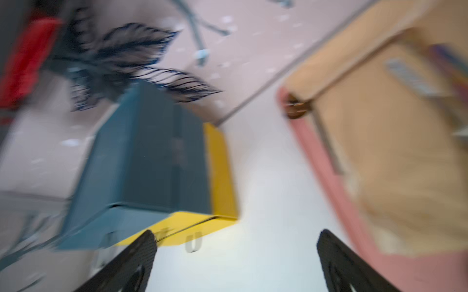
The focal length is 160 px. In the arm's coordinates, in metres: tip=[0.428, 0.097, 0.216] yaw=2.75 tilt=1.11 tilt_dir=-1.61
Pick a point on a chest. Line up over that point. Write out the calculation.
Chest: pixel (157, 156)
Going straight down, the gripper lands at: (316, 245)
Gap right in the image ≈ -0.145 m
Gap up in the image ≈ 0.098 m
Image right, in the arm's axes = (cos(yaw), sin(yaw)) = (cos(2.75), sin(2.75)) = (-0.924, 0.382)
Image up, in the arm's axes = (-sin(yaw), cos(yaw)) = (-0.382, -0.924)
Move = gap right * image right + gap up * image up = -0.145 * (-0.924, 0.382) + 0.098 * (-0.382, -0.924) = (0.097, -0.146) m
Goal = tip + move = (0.428, 0.097) + (0.097, -0.146) = (0.525, -0.049) m
Distance to move = sqrt(0.097^2 + (-0.146)^2) = 0.175 m
Lined up before moving (within 0.02 m)? 0.175 >= 0.02, so no
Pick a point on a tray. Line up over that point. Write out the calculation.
Tray: pixel (329, 164)
Going straight down, the gripper lands at: (316, 245)
Gap right in the image ≈ 0.045 m
Gap up in the image ≈ 0.104 m
Image right, in the arm's axes = (cos(yaw), sin(yaw)) = (cos(2.75), sin(2.75)) = (-0.924, 0.382)
Image up, in the arm's axes = (-sin(yaw), cos(yaw)) = (-0.382, -0.924)
Move = gap right * image right + gap up * image up = 0.045 * (-0.924, 0.382) + 0.104 * (-0.382, -0.924) = (-0.081, -0.079) m
Goal = tip + move = (0.428, 0.097) + (-0.081, -0.079) = (0.347, 0.018) m
Distance to move = sqrt((-0.081)^2 + (-0.079)^2) = 0.113 m
Lined up before moving (within 0.02 m)? 0.113 >= 0.02, so no
